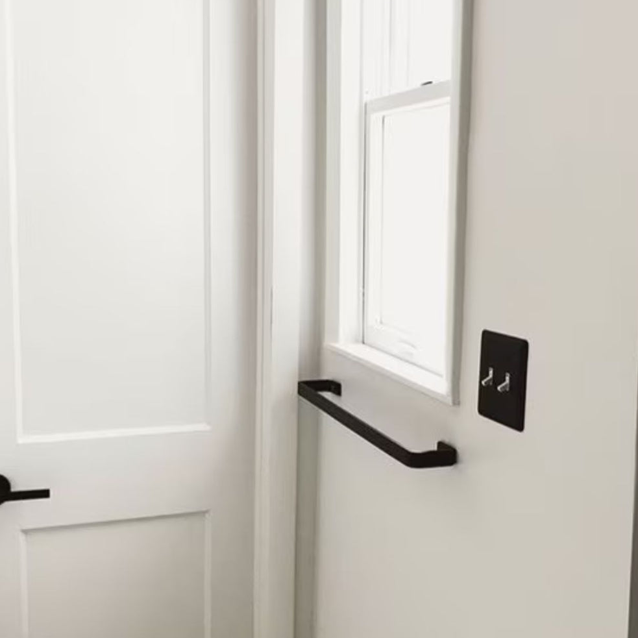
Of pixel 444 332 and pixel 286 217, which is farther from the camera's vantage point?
pixel 286 217

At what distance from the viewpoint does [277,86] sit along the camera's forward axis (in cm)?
167

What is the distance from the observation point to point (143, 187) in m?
1.71

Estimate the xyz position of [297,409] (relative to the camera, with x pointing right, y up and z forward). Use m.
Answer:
(-0.04, -0.17, 1.77)

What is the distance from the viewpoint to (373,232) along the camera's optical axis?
5.32ft

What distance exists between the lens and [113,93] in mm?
1665

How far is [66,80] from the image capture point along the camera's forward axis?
1634mm

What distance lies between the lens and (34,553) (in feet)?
5.69

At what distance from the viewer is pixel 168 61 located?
1.69 meters

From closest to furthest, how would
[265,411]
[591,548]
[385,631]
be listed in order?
[591,548] < [385,631] < [265,411]

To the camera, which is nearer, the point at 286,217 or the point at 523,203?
the point at 523,203

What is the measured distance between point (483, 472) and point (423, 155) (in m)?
0.56

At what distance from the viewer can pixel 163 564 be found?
1.82m

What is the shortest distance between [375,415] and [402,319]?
0.18 metres

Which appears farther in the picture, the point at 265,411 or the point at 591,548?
the point at 265,411

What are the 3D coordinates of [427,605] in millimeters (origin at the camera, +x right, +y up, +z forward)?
(156, -411, 1322)

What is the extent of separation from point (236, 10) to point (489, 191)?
0.83 m

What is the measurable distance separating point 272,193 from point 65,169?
372mm

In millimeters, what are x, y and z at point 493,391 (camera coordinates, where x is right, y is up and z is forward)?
(209, -86, 1101)

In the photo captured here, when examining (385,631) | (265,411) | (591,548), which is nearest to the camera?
(591,548)

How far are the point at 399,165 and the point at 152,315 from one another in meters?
0.55

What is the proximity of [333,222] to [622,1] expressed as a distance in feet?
2.75

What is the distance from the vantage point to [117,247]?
1703 mm
